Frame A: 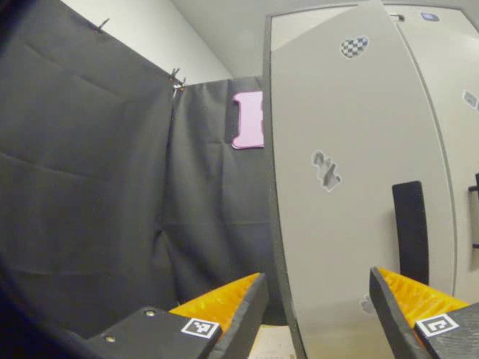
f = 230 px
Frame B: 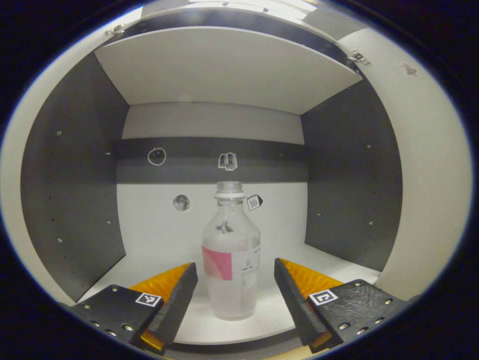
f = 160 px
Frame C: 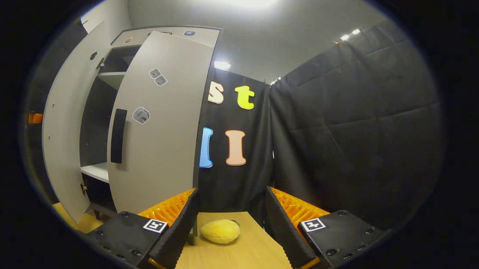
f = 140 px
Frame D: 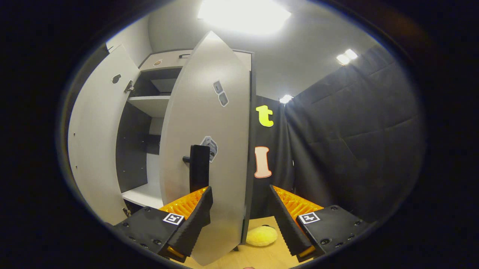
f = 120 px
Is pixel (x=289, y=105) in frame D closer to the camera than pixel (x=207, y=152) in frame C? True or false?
false
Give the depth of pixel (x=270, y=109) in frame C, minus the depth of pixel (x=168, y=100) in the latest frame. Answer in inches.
33.6 inches
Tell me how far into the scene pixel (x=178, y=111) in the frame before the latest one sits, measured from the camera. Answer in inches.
roughly 13.9 inches
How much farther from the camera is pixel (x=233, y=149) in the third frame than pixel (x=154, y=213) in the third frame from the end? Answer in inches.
27.3 inches
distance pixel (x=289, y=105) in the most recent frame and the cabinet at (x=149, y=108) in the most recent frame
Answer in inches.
roughly 47.8 inches
